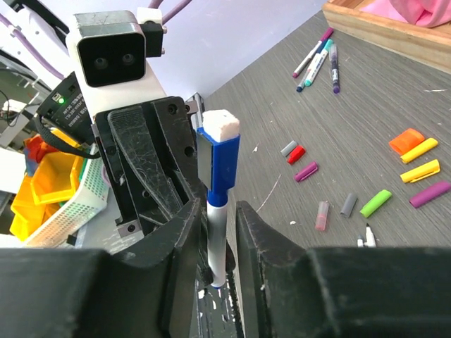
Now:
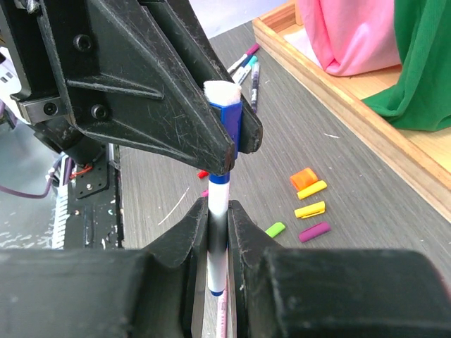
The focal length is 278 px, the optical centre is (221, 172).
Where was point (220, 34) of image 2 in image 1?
[291, 33]
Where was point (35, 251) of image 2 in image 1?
on the gripper
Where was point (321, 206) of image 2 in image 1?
[434, 165]
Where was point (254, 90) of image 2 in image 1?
[334, 70]
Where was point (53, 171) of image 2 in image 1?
hidden
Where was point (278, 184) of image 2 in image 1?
[376, 153]
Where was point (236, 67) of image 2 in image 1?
[312, 56]
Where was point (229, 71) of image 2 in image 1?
[304, 62]
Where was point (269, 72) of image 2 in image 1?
[348, 50]
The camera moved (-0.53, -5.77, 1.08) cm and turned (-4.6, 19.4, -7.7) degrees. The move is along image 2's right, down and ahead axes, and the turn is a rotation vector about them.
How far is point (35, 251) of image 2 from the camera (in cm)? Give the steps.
Same point in image 1: it moves with the camera, so can't triangulate
Estimated depth ~ 3.4 cm
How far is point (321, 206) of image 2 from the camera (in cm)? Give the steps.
Same point in image 1: (434, 165)
Lens distortion: small
Corrected for the turn = (434, 165) rotated by (4.6, -19.4, 7.7) degrees = (313, 164)
Disparity in y = 164 - 206 = -42 px
Pixels from centre = 164 - 172 = -8 px
Depth = (focal length * move down - pixels from centre * move ahead) / disparity = (278 * (-5.77) - (-8) * 1.08) / (-42) = (-1604.06 - (-8.64)) / (-42) = -1595.42 / (-42) = 38.0 cm
